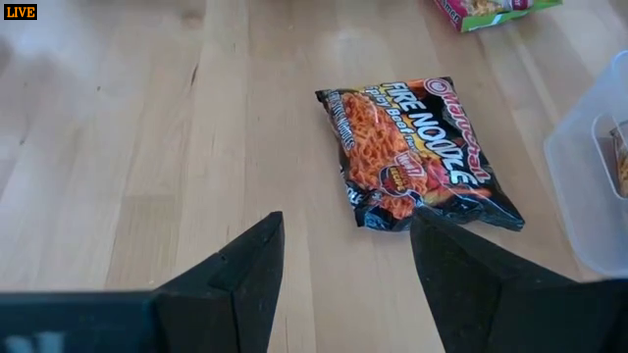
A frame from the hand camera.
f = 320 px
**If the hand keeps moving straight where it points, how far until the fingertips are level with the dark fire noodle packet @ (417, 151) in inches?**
4 inches.

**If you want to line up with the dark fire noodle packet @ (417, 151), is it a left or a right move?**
Right.

